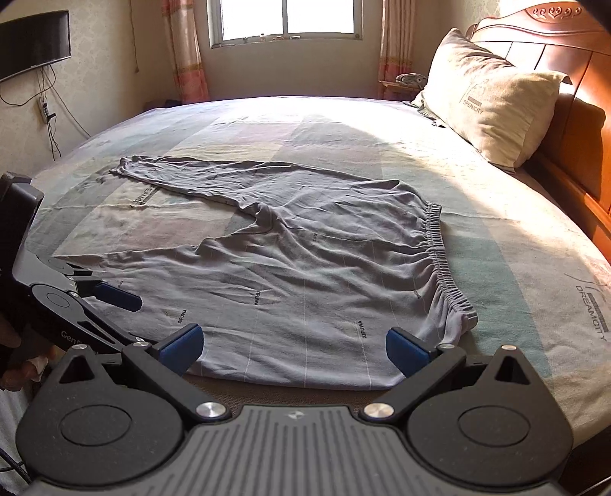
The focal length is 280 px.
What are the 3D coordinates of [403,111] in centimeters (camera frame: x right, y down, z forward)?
(48.8, -68.3, 109.7)

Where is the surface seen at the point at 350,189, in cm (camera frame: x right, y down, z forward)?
(9.7, -12.9, 48.4)

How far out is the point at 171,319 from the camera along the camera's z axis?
0.284 meters

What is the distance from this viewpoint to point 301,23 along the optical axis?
1.929 meters

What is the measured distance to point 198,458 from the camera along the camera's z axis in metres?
0.042

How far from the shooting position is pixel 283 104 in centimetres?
119.0

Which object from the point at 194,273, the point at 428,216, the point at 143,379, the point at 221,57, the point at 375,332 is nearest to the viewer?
the point at 143,379

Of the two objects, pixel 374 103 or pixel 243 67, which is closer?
pixel 374 103

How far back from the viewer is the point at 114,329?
0.510 feet

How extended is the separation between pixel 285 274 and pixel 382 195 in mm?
248

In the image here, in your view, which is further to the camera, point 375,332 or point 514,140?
point 514,140

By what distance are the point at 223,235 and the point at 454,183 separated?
470mm

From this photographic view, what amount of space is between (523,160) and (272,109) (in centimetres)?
97.0

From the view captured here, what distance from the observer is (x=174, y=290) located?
0.315 metres

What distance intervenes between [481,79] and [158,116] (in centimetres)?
153.5

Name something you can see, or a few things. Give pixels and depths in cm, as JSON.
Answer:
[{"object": "grey pyjama trousers", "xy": [305, 275], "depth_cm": 32.5}, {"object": "bed", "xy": [516, 236], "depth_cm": 36.8}]

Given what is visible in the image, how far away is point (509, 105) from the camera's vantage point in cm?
49.8

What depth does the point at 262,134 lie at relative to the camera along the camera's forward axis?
2.593 feet
